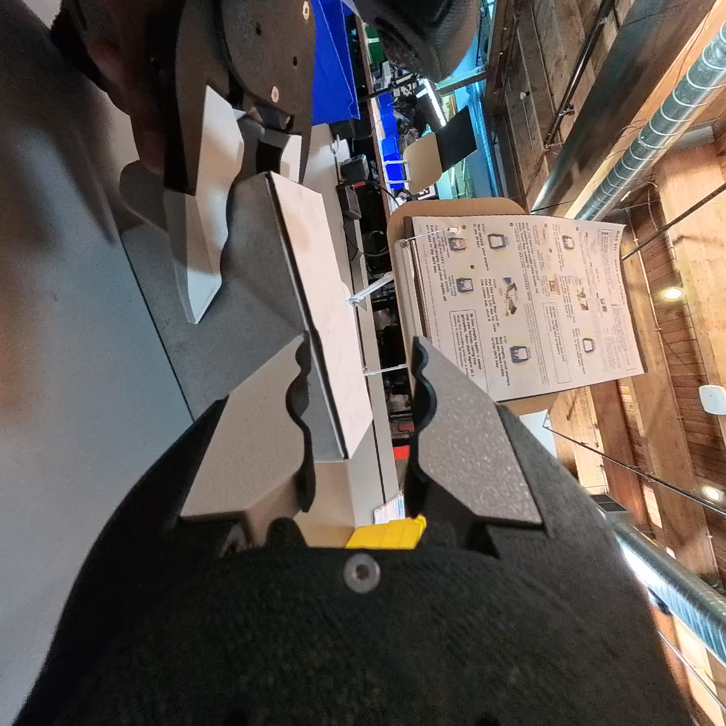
Operator: From where the camera is, is the spot at column 709, row 487 the more distant one compared to the spot at column 377, row 545?
Robot: yes
Operator: Say the depth of the spot at column 310, row 183. Measure in inches. A rough figure will do. Tell me briefly.
Robot: Close to 20 in.
Operator: Camera-to-spot at column 27, row 231 range in inches? A rough figure will do. Answer in a sentence.
Robot: It's roughly 5 in from the lens.
Operator: Please report the distance between the lens and the spot at column 553, row 66. Measure in inches. A rough figure will do. Tell me briefly.
Robot: 189 in or so.
Operator: Tell me the distance from the viewpoint to the spot at column 418, row 9. Measure in inches. A rough figure will do. Answer in a sentence.
Robot: It's about 4 in away.
Operator: What's the z-distance of the spot at column 689, row 414 from the camera in inches? A rough figure will do. Tell me briefly.
Robot: Close to 137 in.
